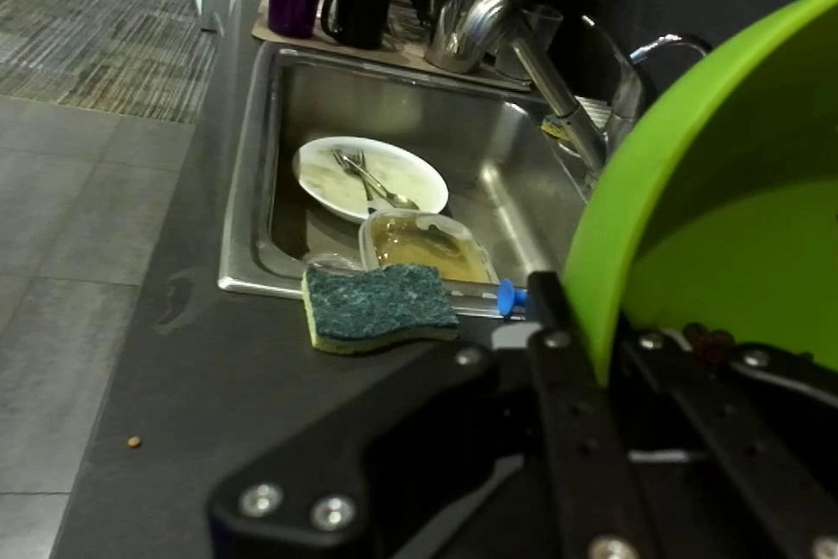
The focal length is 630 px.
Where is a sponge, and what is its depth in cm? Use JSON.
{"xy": [381, 306], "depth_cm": 46.2}
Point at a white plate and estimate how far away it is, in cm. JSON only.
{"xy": [400, 169], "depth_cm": 92.3}
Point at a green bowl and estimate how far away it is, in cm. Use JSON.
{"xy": [793, 218], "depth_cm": 21.0}
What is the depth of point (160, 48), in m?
2.997
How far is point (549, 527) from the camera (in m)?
0.082
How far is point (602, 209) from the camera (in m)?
0.148
